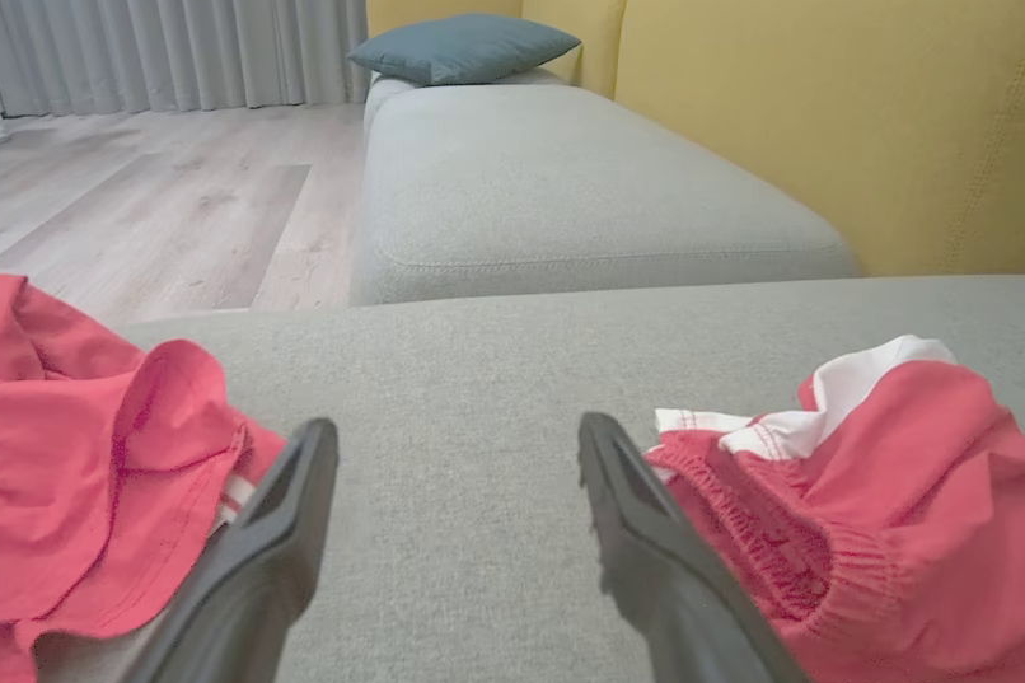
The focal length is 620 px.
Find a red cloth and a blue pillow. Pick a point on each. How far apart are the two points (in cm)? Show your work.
Red cloth: at (0, 510), depth ≈ 25.2 cm
Blue pillow: at (474, 46), depth ≈ 158.1 cm
Gap across the image ≈ 94.2 cm
Depth gap = 158.1 − 25.2 = 132.9 cm
Total distance = √(gap across the image² + depth gap²) = √(94.2² + 132.9²) = 162.9 cm
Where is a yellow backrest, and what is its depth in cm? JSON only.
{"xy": [972, 62], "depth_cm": 57.1}
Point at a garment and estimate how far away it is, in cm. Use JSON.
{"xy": [932, 618], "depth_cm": 17.2}
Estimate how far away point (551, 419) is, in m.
0.32
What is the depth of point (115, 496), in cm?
25.7
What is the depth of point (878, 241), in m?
0.70
